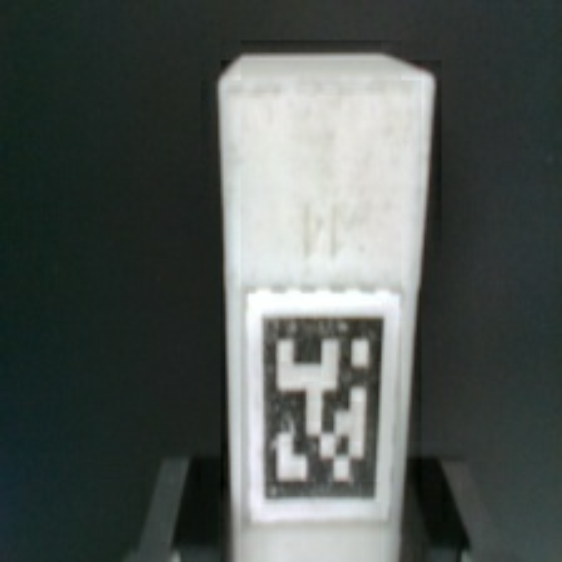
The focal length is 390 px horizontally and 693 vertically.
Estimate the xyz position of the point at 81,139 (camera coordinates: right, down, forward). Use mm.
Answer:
(-63, -24, 123)

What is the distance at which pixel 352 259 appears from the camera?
7.0 cm

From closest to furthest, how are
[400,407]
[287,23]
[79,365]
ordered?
1. [400,407]
2. [287,23]
3. [79,365]

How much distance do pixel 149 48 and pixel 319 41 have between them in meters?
0.048

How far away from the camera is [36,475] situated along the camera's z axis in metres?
0.153

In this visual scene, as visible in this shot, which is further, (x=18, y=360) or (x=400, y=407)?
(x=18, y=360)

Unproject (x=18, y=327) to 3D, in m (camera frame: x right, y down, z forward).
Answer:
(-0.094, 0.010, 0.141)

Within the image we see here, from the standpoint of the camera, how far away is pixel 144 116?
0.117 m

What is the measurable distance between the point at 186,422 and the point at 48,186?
62mm

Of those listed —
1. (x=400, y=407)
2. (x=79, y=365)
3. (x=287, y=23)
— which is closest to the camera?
(x=400, y=407)

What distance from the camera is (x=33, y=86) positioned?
122mm

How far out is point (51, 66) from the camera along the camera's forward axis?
120 mm

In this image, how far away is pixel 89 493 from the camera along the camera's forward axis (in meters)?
0.149

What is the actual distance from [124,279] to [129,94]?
0.033m

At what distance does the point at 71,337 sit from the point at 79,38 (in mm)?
57

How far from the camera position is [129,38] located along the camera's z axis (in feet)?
0.372

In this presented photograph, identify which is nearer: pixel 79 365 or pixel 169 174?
pixel 169 174

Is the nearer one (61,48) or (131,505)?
(61,48)

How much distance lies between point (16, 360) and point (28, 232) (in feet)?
0.099

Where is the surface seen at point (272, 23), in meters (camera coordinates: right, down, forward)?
(-0.004, -0.039, 0.109)

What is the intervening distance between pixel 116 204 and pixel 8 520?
0.319 feet

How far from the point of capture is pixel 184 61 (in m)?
0.111

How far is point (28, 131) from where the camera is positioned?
0.126 m
